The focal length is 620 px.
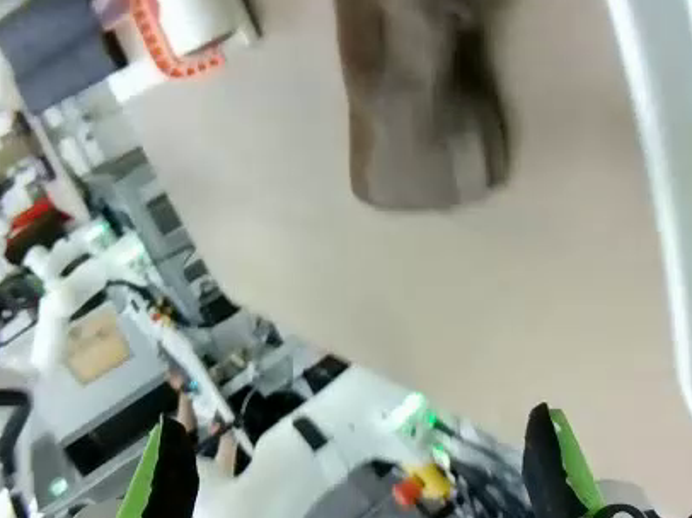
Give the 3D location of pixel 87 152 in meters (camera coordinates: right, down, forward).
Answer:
(-1.097, -0.450, 2.467)

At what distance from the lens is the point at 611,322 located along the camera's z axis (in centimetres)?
28.4

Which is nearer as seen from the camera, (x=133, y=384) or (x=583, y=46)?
(x=583, y=46)

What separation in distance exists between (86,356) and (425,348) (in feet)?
9.548

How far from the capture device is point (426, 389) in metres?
0.506

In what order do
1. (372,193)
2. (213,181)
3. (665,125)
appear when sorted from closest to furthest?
(665,125) < (372,193) < (213,181)

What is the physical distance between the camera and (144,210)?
7.165ft

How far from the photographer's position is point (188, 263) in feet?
7.325

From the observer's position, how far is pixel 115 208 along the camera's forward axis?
219.0 centimetres

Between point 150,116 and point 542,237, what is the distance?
0.566 meters

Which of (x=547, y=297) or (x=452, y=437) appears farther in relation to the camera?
(x=452, y=437)

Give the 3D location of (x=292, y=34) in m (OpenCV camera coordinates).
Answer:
(-0.033, -0.139, 0.368)

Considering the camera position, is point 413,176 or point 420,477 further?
point 420,477

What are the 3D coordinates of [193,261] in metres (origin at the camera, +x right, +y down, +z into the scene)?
(-0.559, 0.011, 2.240)

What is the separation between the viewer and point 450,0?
0.228 metres

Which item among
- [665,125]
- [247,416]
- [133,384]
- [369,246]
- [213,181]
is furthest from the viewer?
[133,384]

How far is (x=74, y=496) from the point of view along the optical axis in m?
4.571

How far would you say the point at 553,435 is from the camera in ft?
0.386

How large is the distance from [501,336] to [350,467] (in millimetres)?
473

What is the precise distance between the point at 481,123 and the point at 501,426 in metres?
0.256

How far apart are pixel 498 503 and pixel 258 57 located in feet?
2.324

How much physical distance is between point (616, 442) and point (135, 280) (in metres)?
2.060

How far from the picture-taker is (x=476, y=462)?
0.805m
